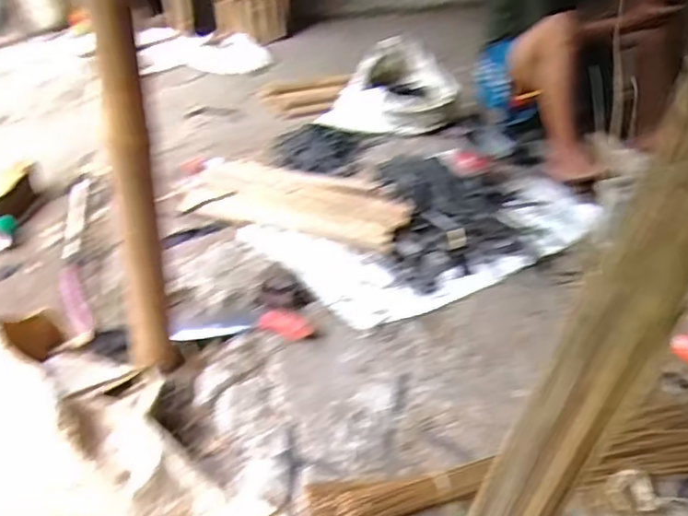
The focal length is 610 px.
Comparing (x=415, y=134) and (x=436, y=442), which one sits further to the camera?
(x=415, y=134)

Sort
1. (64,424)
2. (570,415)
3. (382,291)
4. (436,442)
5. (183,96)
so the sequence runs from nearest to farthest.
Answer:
(570,415) < (64,424) < (436,442) < (382,291) < (183,96)

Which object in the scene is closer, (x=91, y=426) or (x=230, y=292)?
(x=91, y=426)

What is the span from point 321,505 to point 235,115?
1.595 m

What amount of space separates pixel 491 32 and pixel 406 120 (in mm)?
347

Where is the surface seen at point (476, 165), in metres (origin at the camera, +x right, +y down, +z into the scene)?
(0.355, -0.248, 1.645)

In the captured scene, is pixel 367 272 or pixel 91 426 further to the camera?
pixel 367 272

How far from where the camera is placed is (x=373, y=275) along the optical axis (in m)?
1.348

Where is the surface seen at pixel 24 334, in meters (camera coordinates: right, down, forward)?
(-0.621, 0.148, 1.174)

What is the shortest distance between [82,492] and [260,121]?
5.116ft

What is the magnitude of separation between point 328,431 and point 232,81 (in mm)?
1808

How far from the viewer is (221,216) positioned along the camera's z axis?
5.168ft

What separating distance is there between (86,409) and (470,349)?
70.0cm

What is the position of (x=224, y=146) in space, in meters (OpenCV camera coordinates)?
(-0.413, -0.383, 2.098)

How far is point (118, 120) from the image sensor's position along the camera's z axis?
898 mm

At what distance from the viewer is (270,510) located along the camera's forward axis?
0.904 meters

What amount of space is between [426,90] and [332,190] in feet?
1.795

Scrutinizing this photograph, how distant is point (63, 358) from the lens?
3.578 ft

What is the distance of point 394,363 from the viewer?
1162mm

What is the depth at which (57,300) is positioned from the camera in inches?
55.68

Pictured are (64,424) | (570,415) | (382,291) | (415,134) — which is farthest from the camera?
(415,134)

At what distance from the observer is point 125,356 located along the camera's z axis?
1.194 meters

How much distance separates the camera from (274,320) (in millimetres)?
1203
